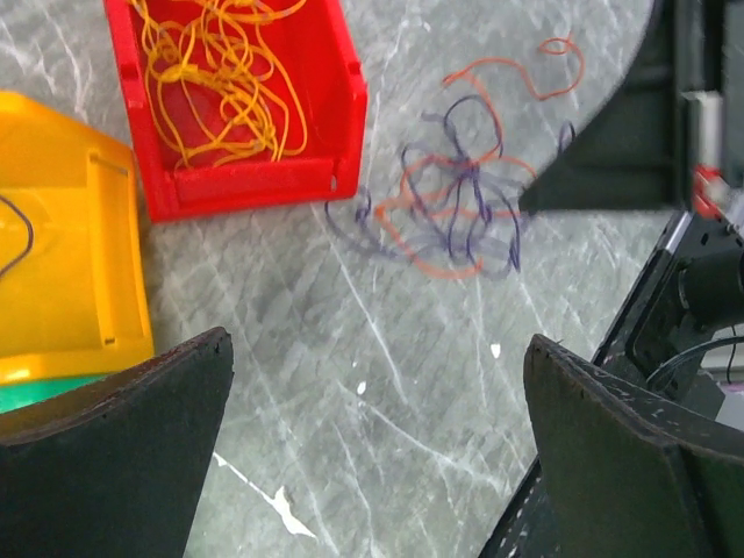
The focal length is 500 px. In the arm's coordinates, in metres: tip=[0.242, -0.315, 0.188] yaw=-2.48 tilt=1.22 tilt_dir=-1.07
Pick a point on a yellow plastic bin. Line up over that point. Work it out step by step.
Yellow plastic bin: pixel (59, 322)
Where the gripper would land: (275, 387)
Gap right in the image ~ -0.116 m
Gap up in the image ~ 0.027 m
Image right, in the arm's axes = (cos(yaw), sin(yaw)) = (cos(-2.48), sin(-2.48)) = (-0.789, -0.614)
Image up, in the arm's axes = (-sin(yaw), cos(yaw)) = (0.614, -0.789)
Move = gap right * image right + gap up * image up = -0.116 * (-0.789, -0.614) + 0.027 * (0.614, -0.789) = (0.108, 0.050) m
New position = tip + move = (0.242, -0.315) + (0.108, 0.050) = (0.350, -0.265) m
Distance to move = sqrt(0.108**2 + 0.050**2) = 0.119 m
Lined up already (within 0.02 m)? 0.119 >= 0.02, so no
